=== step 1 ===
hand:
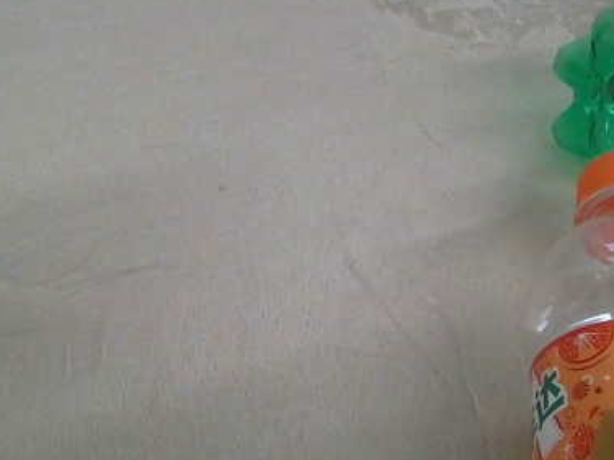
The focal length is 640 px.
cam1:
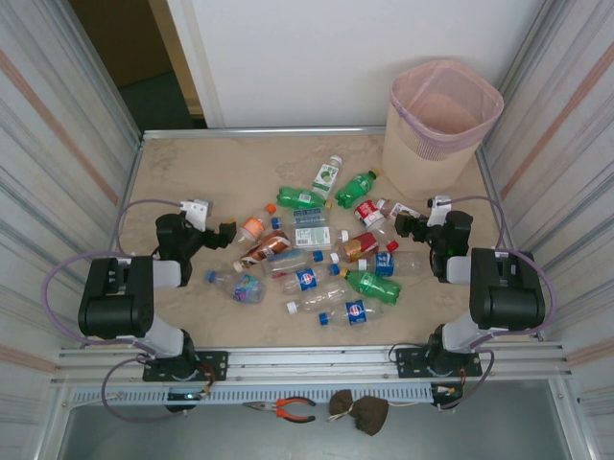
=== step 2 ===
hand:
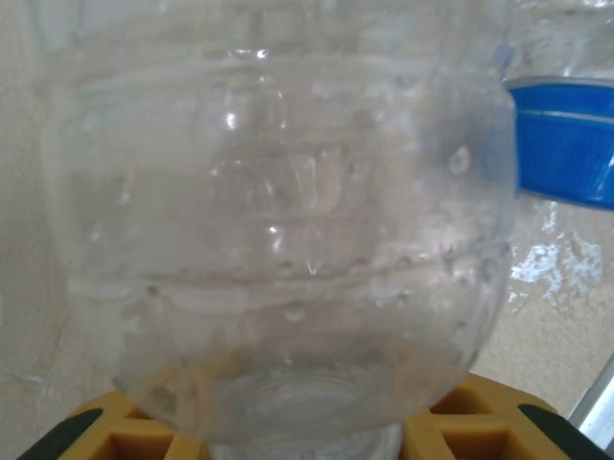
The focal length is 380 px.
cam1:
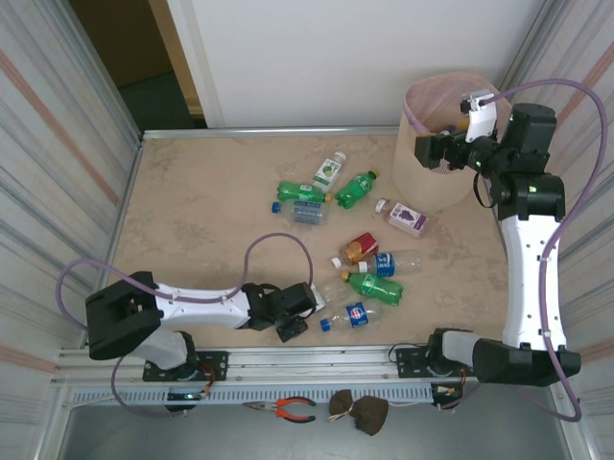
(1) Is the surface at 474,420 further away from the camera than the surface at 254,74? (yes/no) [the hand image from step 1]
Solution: no
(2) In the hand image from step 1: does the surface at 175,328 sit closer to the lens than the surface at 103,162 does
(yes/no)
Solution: yes
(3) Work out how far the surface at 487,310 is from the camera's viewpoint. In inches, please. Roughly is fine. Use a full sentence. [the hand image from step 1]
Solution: The z-distance from the camera to the surface at 487,310 is 8 in.
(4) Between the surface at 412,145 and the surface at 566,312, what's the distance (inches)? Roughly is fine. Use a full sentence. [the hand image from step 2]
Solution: Between the surface at 412,145 and the surface at 566,312, the distance is 2 in.
